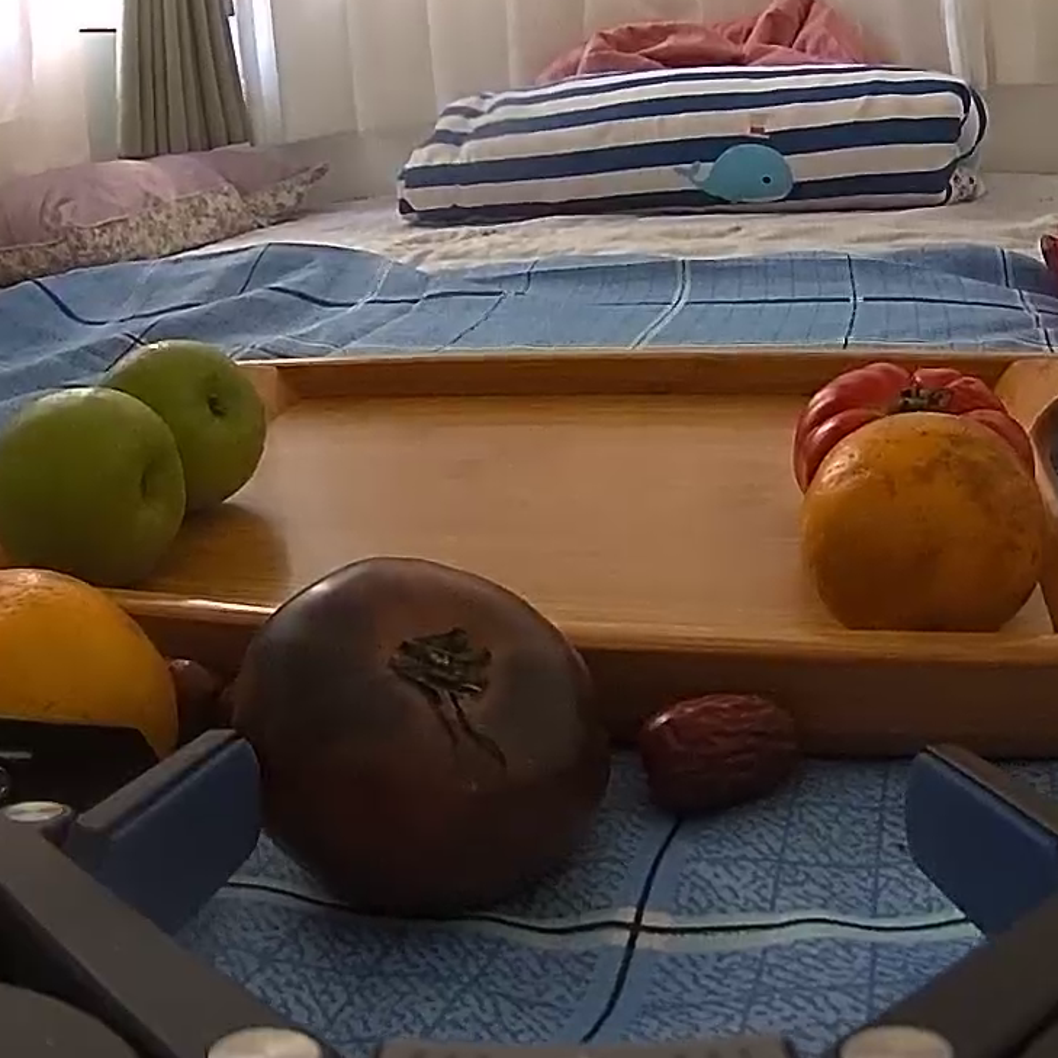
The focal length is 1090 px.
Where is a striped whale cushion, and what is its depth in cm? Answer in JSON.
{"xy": [723, 132], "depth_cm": 118.8}
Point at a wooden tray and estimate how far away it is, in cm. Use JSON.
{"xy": [626, 494], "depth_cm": 34.0}
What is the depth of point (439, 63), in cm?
178.9
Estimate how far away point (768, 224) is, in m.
1.014
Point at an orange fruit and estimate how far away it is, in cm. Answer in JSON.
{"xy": [925, 526], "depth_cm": 20.7}
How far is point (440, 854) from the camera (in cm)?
15.9
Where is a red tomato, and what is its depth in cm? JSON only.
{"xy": [868, 382], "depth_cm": 28.9}
